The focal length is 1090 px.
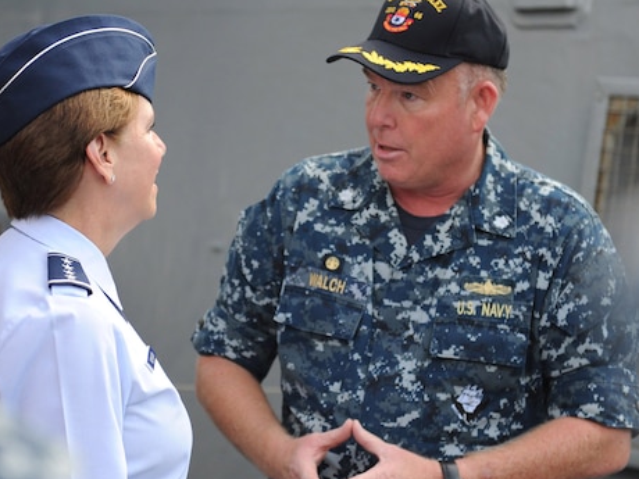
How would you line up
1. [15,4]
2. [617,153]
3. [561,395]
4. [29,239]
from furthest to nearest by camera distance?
[15,4] → [617,153] → [561,395] → [29,239]

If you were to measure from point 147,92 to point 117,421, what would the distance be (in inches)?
20.4

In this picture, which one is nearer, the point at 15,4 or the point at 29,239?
the point at 29,239

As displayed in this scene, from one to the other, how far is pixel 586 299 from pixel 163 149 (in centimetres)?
83

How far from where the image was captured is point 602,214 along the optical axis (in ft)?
9.45

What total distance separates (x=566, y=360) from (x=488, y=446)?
0.22 m

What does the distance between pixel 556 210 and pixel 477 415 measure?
42cm

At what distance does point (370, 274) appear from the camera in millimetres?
2121

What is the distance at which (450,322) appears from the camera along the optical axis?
6.72 feet

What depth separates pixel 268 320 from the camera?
7.22ft

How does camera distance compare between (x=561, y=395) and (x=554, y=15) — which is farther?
(x=554, y=15)

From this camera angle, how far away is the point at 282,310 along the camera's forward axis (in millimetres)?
2119

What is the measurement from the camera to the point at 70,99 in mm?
1538

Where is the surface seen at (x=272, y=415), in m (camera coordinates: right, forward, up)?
(-0.09, 2.14, -0.35)

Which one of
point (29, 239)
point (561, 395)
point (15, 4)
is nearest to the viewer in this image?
point (29, 239)

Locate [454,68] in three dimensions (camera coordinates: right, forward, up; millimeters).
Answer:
(259, 2088, 326)

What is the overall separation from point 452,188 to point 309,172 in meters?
0.29

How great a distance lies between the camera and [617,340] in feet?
6.57

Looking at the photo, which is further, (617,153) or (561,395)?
(617,153)

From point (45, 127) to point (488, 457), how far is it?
38.8 inches

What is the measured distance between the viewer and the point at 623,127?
2.86 meters

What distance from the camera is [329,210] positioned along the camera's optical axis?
85.4 inches

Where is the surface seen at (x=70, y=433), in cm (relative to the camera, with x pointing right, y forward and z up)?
(-31, 135, -24)
